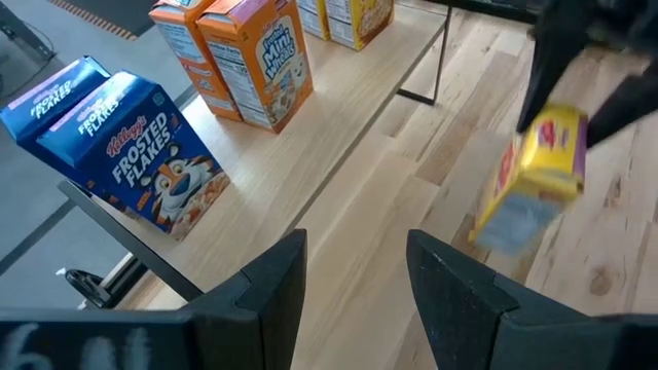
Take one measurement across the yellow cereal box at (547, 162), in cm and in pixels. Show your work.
Actual span ≈ 13.0 cm
Endpoints: (501, 250), (576, 109)
Apparent span = sqrt((576 - 501)^2 + (250 - 109)^2) = 160 px
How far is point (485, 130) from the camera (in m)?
0.483
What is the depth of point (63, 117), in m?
0.207
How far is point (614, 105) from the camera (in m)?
0.230
